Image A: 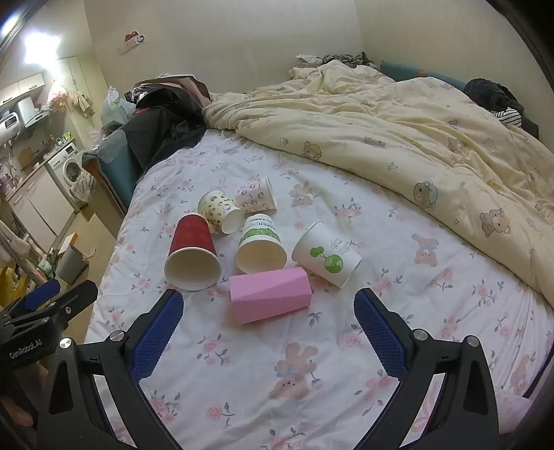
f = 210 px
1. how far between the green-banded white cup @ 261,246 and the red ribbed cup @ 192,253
I'd say 9.9 centimeters.
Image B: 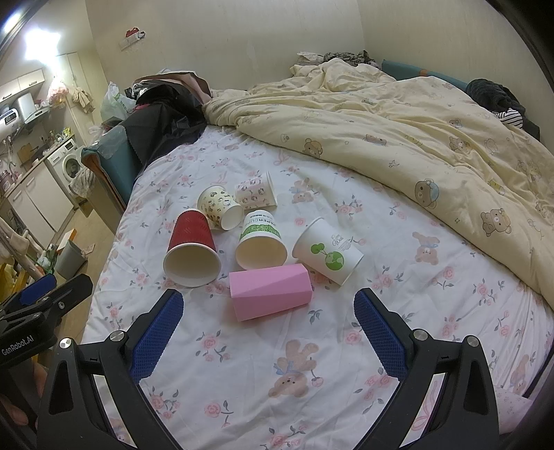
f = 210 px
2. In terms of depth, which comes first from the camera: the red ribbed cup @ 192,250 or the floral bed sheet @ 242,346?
The floral bed sheet is nearer the lens.
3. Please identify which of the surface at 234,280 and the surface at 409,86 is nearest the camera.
The surface at 234,280, I think.
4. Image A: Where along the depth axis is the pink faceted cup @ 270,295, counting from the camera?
The depth is 25.1 centimeters.
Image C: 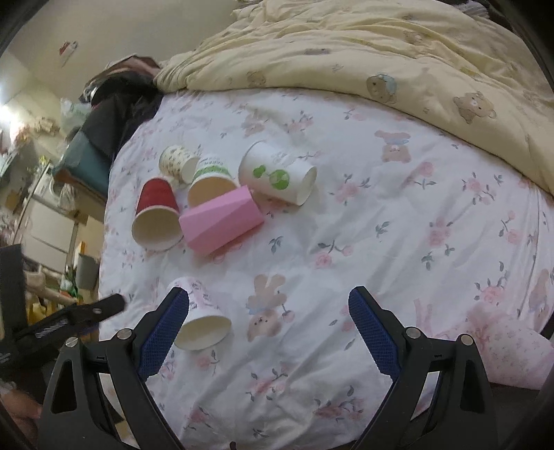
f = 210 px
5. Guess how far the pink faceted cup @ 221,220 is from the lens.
24.6 centimeters.
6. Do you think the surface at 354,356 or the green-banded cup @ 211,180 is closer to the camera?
the surface at 354,356
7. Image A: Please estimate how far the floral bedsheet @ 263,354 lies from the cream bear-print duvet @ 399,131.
Straight line: 57.7 centimeters.
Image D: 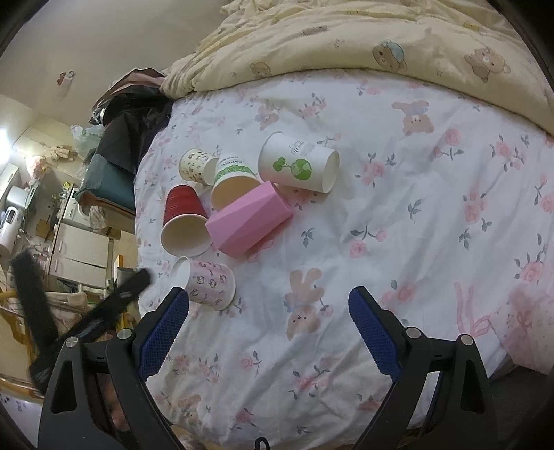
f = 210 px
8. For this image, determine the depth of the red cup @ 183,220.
Estimated at 29.3 centimeters.
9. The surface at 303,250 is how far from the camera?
Maybe 24.4 centimeters.
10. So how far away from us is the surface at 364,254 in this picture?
Roughly 20.6 centimeters.
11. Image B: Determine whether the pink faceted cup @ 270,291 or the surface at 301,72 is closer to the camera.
The pink faceted cup @ 270,291, it seems.
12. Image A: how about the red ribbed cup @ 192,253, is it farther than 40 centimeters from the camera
No.
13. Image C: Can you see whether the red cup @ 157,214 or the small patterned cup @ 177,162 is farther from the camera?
It would be the small patterned cup.
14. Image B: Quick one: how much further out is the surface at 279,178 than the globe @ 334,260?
The surface at 279,178 sits 23.3 centimeters further back.
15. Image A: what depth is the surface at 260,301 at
It's about 25.0 centimeters away.
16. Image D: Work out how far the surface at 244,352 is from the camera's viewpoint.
23.8 centimeters.
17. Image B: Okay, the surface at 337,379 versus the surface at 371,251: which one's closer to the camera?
the surface at 337,379
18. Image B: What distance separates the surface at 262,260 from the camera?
The camera is 29.9 centimeters from the surface at 262,260.
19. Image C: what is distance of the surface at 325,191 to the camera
26.5 centimeters.
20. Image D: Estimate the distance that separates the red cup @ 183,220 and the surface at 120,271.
Looks like 149.4 centimeters.
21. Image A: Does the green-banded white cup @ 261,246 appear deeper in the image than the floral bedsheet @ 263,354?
Yes.
